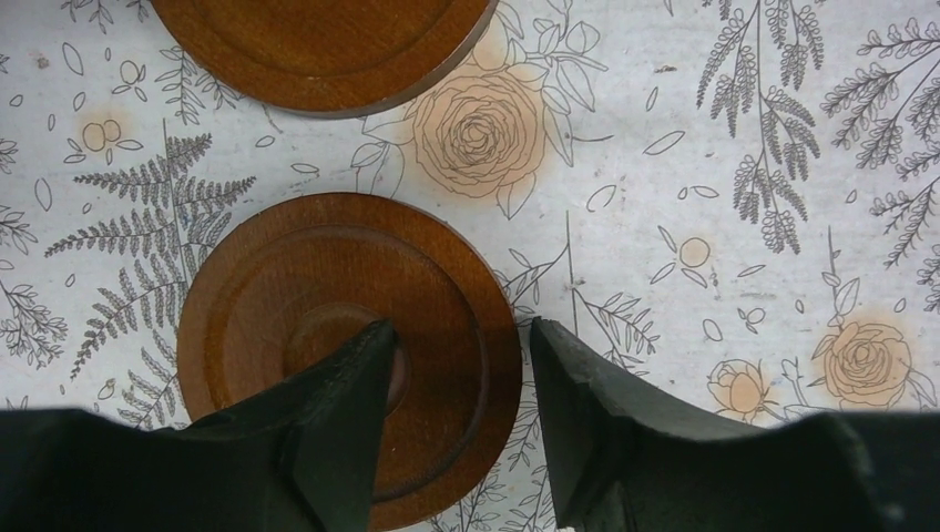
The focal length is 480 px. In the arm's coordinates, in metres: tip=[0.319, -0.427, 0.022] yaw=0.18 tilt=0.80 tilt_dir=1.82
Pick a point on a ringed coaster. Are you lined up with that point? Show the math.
Ringed coaster: at (330, 58)
Spot straight below the gripper: (465, 330)
Error right in the image ≈ -0.038 m
Error up in the image ≈ 0.081 m
Image right, in the arm's axes = (cos(yaw), sin(yaw)) = (cos(0.18), sin(0.18)) = (0.984, 0.179)
Image up, in the arm's axes = (-sin(yaw), cos(yaw)) = (-0.179, 0.984)
Move = error right × image right + error up × image up = -0.038 × (0.984, 0.179) + 0.081 × (-0.179, 0.984) = (-0.052, 0.073) m
Goal = tip + move = (0.319, -0.427) + (-0.052, 0.073) = (0.267, -0.354) m
Length of the move = √((-0.052)² + 0.073²) = 0.090 m
Lined up (within 0.02 m)? 0.090 ≥ 0.02, so no
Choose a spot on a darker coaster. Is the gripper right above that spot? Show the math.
Darker coaster: at (340, 261)
Spot straight below the gripper: (465, 330)
Error right in the image ≈ -0.038 m
Error up in the image ≈ 0.022 m
Image right, in the arm's axes = (cos(yaw), sin(yaw)) = (cos(0.18), sin(0.18)) = (0.984, 0.179)
Image up, in the arm's axes = (-sin(yaw), cos(yaw)) = (-0.179, 0.984)
Move = error right × image right + error up × image up = -0.038 × (0.984, 0.179) + 0.022 × (-0.179, 0.984) = (-0.041, 0.015) m
Goal = tip + move = (0.319, -0.427) + (-0.041, 0.015) = (0.278, -0.412) m
Length of the move = √((-0.041)² + 0.015²) = 0.044 m
Lined up (within 0.02 m)? 0.044 ≥ 0.02, so no
